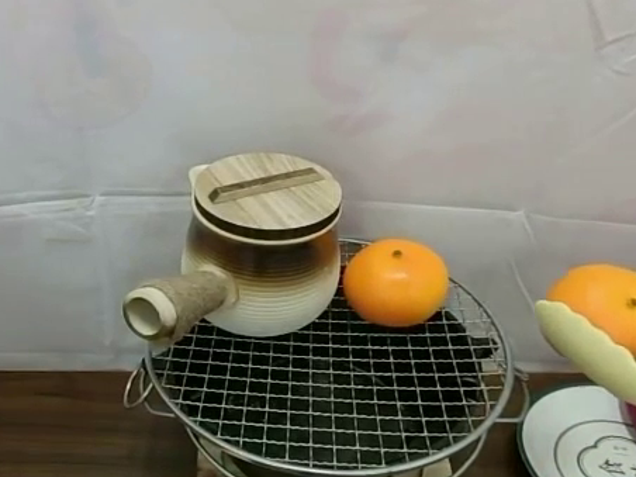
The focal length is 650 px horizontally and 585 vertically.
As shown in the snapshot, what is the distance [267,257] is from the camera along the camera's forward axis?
450 millimetres

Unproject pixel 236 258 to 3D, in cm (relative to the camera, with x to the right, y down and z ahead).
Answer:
(-5.5, 1.5, 43.7)

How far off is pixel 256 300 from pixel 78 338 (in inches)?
10.71

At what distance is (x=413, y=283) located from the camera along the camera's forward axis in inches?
18.84

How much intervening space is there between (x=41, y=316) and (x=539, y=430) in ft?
1.57

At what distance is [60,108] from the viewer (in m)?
0.47

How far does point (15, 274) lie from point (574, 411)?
532 millimetres

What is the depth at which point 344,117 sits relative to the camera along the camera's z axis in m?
0.49

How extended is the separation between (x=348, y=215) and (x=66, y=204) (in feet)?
0.76

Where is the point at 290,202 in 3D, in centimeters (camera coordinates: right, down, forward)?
(-1.9, -2.6, 42.5)

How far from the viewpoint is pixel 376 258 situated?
0.48m

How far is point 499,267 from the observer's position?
58.7cm

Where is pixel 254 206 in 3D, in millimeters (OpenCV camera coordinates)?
(-41, -22, 418)

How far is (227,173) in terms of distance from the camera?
44.7 cm

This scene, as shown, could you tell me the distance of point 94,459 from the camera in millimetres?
564

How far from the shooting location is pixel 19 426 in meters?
0.59

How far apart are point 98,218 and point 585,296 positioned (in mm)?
364
